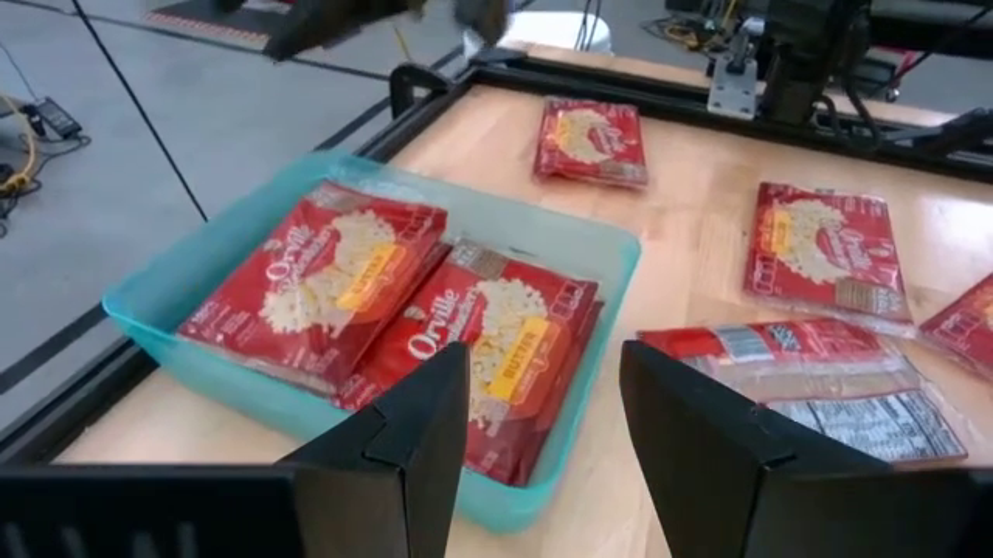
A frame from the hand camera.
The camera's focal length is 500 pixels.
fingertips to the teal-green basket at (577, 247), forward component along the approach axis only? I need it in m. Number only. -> 0.228
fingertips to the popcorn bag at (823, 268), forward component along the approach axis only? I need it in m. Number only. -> 0.263
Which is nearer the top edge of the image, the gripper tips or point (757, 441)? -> the gripper tips
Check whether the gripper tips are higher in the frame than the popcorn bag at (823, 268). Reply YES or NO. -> NO
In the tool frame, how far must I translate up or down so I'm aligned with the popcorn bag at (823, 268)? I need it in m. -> down 0.063
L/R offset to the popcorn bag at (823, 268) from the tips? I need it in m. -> right 0.233
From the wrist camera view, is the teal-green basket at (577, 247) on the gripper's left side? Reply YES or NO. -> NO
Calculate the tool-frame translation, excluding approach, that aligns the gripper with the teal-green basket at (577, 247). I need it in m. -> right 0.041, down 0.036
